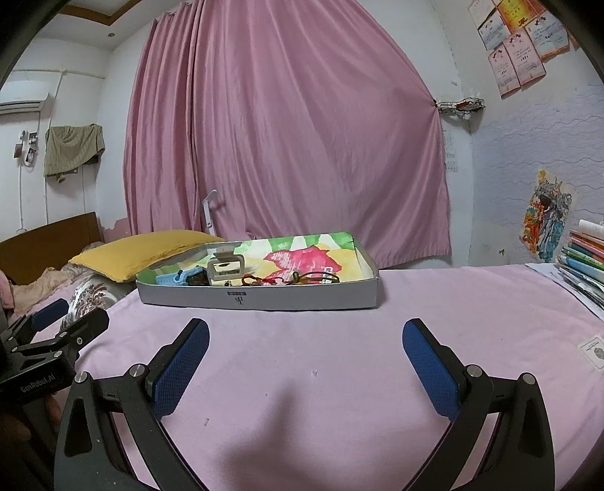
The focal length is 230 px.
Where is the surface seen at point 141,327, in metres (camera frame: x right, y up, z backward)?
(-0.201, -0.089, -0.225)

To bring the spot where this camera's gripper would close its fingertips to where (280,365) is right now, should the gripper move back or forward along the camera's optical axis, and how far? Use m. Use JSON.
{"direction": "forward", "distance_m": 0.050}

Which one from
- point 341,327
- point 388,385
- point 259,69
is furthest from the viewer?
point 259,69

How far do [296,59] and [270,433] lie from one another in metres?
1.614

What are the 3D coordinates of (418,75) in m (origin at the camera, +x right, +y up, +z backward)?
(0.702, 1.101, -0.975)

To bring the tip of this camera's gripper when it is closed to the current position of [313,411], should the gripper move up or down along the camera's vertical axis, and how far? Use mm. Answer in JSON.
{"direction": "down", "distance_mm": 69}

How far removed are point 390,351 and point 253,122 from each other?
1477 mm

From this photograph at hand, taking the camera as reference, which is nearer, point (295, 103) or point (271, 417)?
point (271, 417)

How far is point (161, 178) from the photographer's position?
1.490 meters

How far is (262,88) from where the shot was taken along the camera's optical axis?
3.824 ft

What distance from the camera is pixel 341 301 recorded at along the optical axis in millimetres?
252

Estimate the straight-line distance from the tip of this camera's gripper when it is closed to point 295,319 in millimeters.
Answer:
123

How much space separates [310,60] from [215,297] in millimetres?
1493

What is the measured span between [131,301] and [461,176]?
1.622 meters

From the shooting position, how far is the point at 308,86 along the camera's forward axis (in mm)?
1109

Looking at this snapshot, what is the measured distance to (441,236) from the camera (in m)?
1.244

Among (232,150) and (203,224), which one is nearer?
(232,150)

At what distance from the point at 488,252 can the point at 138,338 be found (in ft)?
4.967

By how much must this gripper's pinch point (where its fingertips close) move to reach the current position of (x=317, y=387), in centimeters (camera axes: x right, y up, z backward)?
(0.9, -6.2, -2.4)

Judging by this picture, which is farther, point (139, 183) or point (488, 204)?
point (139, 183)

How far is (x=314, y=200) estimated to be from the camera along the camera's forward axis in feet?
4.377

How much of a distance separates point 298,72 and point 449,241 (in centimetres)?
138.7

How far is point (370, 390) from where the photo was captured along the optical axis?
145mm

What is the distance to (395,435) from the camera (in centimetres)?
10.2

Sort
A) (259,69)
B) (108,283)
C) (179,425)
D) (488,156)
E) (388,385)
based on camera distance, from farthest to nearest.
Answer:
(259,69) > (488,156) > (108,283) > (388,385) > (179,425)

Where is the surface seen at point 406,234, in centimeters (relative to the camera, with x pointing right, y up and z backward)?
(60.9, 12.2, -127.7)

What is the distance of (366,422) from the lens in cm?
11.7
